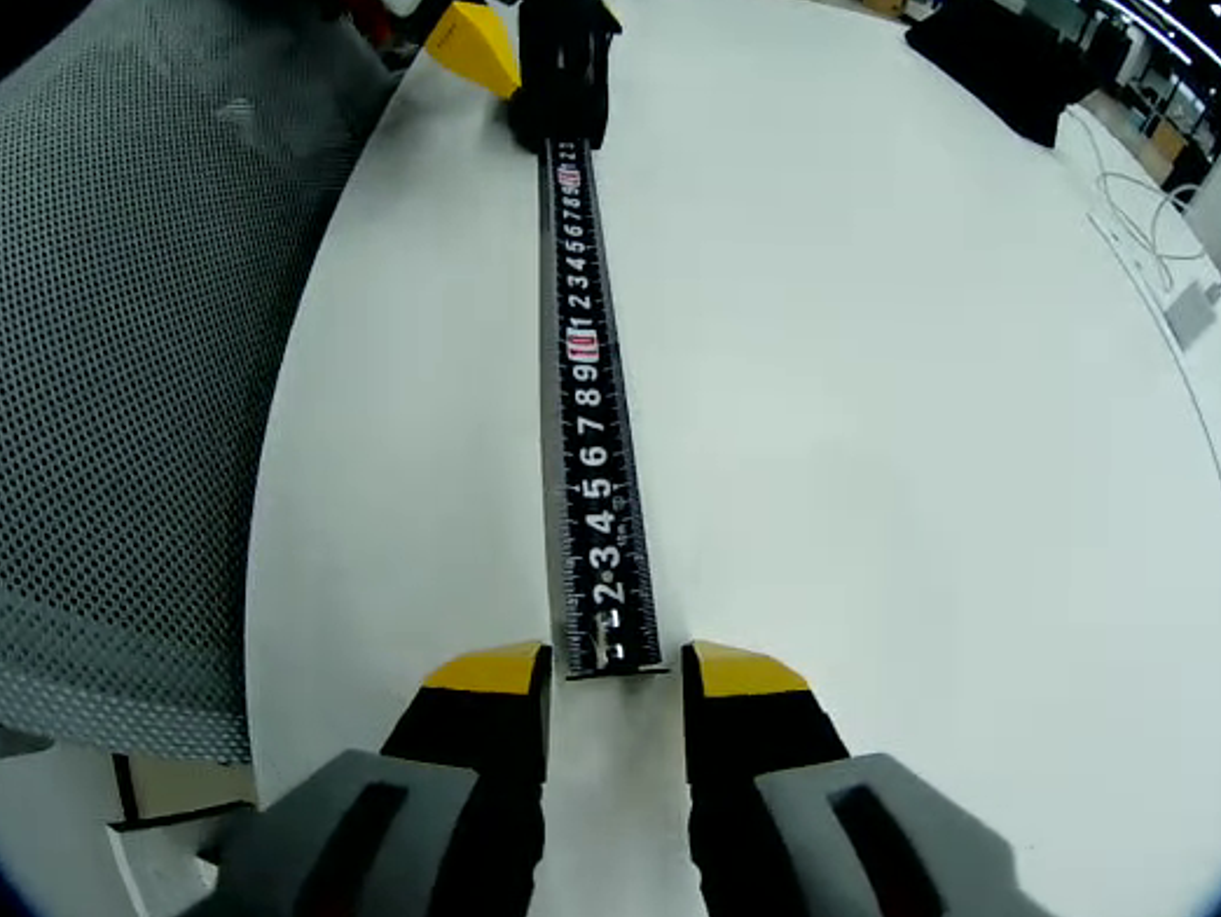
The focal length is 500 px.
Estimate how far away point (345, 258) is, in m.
0.203
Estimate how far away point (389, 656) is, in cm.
12.7
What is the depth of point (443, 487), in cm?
15.3
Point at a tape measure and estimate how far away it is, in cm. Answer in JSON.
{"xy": [595, 522], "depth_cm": 13.8}
